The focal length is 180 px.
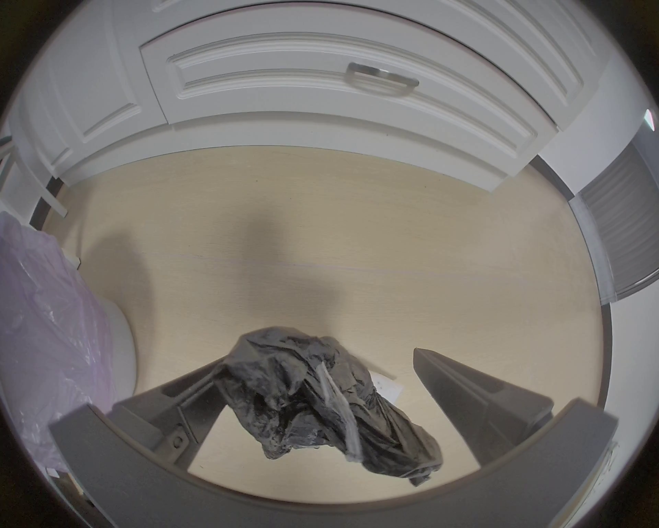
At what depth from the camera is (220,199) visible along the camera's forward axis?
0.27 meters

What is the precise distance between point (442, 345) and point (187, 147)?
2.052 feet

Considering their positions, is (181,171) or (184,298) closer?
(184,298)

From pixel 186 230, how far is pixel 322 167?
0.26m

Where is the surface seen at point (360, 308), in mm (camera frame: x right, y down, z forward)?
(42, 57, 228)

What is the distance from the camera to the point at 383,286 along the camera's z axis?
242 mm

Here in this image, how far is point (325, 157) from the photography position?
1.057 feet

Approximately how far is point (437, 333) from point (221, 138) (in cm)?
53.2

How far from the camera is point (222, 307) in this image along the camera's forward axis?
0.21m

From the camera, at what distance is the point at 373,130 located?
10.95 inches

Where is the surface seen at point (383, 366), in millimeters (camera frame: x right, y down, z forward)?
(70, 130, 203)

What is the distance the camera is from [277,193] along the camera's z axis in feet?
0.92

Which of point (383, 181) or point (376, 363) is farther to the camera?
point (383, 181)

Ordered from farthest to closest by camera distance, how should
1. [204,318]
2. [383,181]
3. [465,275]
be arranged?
[383,181], [465,275], [204,318]

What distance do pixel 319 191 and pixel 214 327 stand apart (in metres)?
0.26

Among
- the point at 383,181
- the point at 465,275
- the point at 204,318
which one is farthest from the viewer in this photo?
the point at 383,181

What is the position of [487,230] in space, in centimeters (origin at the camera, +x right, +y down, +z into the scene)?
(36.7, -7.9, 32.2)

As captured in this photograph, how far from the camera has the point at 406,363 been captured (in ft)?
0.68

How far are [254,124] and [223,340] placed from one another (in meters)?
0.37

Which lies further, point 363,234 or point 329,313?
point 363,234

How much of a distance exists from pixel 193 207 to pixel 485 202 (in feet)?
2.16

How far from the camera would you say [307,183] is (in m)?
0.29

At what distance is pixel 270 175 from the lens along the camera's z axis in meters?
0.29
